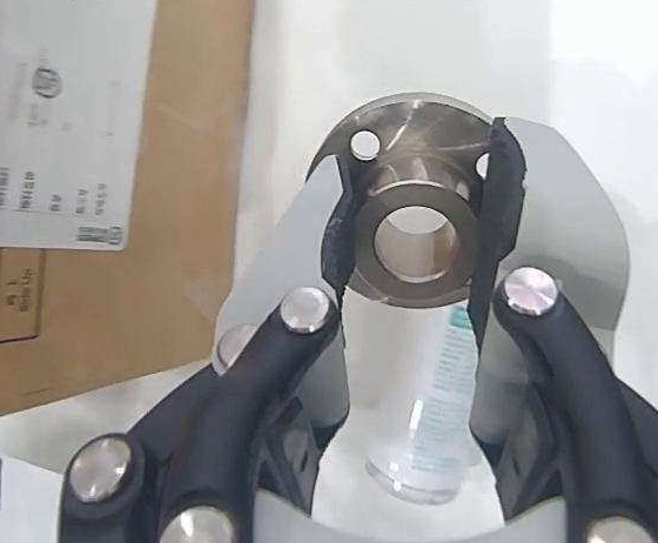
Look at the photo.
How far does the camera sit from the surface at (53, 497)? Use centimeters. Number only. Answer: 129.4
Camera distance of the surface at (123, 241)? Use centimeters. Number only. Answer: 23.9
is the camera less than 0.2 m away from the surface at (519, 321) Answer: yep
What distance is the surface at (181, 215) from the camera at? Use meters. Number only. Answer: 0.266
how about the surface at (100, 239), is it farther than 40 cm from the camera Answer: nope
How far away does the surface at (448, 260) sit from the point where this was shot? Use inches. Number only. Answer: 5.2
